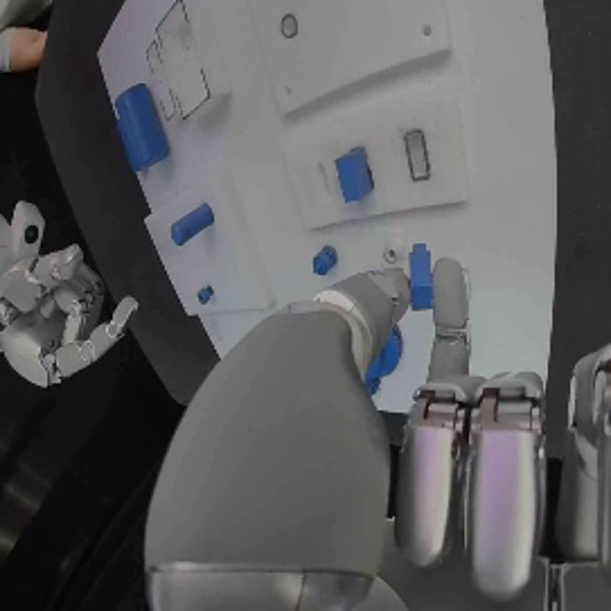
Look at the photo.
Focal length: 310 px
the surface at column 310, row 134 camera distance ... 194 mm.
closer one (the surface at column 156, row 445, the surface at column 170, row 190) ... The surface at column 170, row 190.
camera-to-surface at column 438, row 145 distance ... 152 mm.
